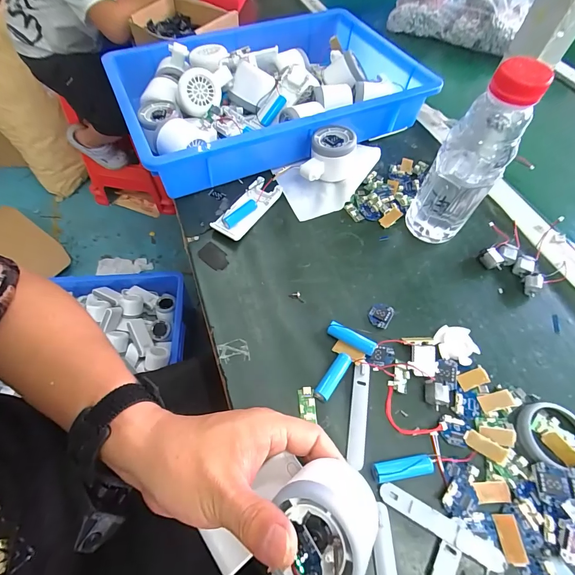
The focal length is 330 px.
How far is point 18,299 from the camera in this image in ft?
0.95

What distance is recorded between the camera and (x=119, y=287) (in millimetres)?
967

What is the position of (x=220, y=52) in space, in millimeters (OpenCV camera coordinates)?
(-98, -342, 462)

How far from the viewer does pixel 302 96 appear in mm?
492

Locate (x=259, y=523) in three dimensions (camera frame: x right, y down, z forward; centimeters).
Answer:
(-1.6, 12.7, 18.8)

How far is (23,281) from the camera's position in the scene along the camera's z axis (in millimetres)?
308

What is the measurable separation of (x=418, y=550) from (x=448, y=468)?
6.6 centimetres

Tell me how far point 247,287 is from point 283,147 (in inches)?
7.87

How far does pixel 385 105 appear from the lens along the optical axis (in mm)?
442

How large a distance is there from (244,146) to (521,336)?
1.233 ft

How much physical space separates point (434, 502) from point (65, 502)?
1.065ft

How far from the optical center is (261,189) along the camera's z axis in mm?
431

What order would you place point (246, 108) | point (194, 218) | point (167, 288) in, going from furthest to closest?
point (167, 288) > point (246, 108) > point (194, 218)

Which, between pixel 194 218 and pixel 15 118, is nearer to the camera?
pixel 194 218

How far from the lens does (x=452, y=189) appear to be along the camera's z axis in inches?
13.65

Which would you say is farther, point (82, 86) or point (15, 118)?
point (15, 118)

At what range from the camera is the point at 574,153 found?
48.5 cm

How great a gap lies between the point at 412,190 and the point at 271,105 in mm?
237

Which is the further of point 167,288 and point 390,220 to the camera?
point 167,288

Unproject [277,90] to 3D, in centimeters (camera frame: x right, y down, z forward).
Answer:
(-1.6, -29.2, 47.6)

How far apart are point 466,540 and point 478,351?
159mm

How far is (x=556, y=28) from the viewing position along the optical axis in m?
0.33

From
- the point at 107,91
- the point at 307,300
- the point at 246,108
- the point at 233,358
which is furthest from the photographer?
the point at 107,91
